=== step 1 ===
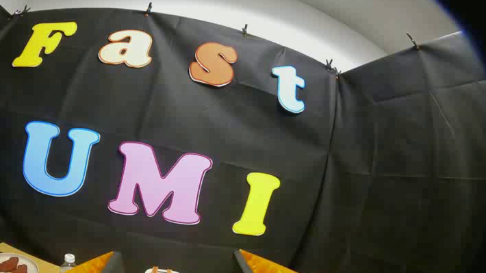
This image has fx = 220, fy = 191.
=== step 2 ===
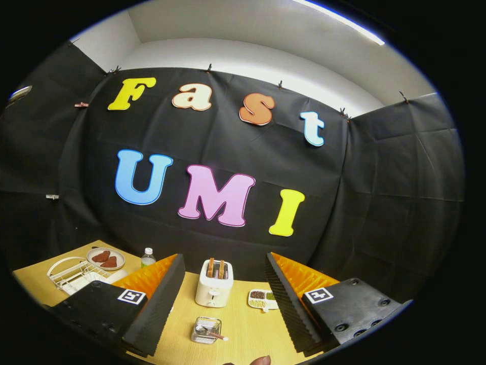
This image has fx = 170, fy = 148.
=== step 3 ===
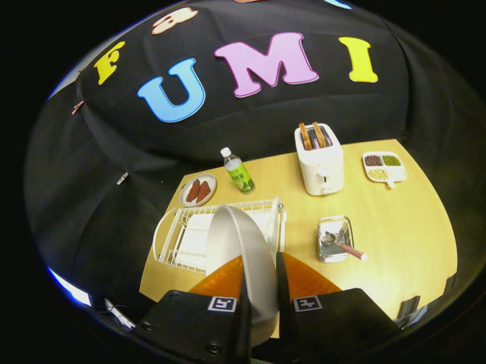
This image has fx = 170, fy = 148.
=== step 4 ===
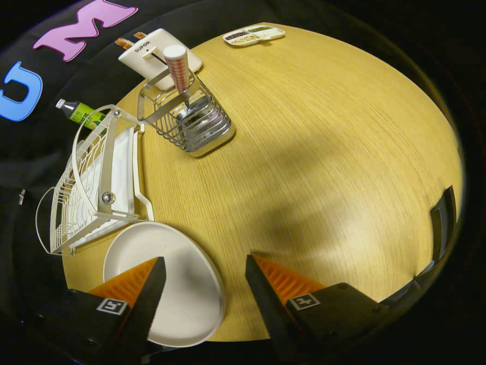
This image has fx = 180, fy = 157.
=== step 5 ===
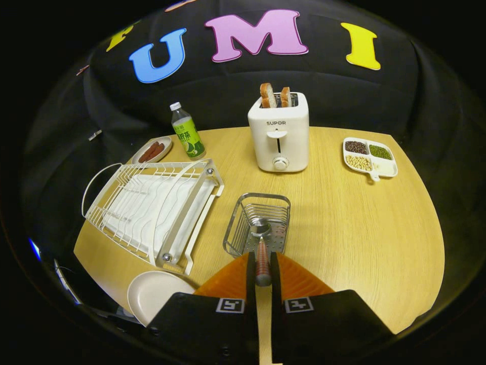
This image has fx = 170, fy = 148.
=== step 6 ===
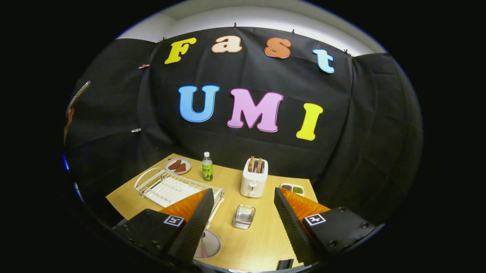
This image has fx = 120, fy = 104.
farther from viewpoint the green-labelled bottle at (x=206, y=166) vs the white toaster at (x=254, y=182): The green-labelled bottle
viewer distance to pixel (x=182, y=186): 59.5cm
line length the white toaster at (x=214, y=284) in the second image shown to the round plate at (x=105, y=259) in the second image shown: 54.6cm
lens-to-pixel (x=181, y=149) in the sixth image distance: 99.1cm
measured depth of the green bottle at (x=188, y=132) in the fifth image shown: 43.2cm
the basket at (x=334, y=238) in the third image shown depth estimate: 32.4cm
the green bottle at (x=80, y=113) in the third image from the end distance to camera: 28.2cm
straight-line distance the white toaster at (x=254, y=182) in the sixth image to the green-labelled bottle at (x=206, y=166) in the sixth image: 27.5cm
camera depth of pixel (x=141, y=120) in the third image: 71.2cm
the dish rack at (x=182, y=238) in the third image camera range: 57.2cm
